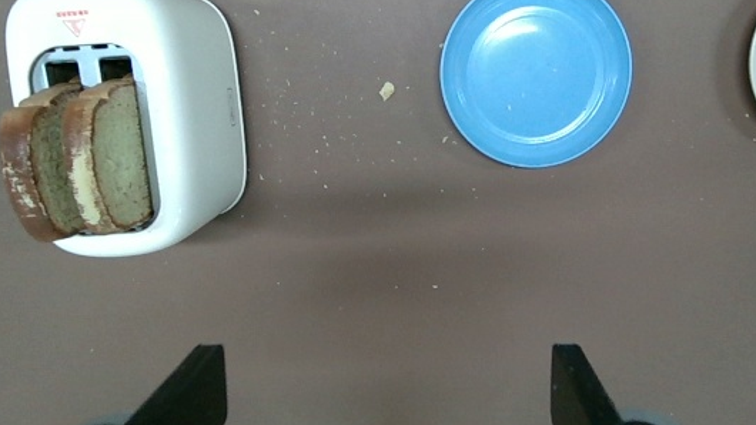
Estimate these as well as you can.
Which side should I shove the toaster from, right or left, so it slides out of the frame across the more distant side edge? Left.
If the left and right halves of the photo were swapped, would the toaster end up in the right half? Yes.
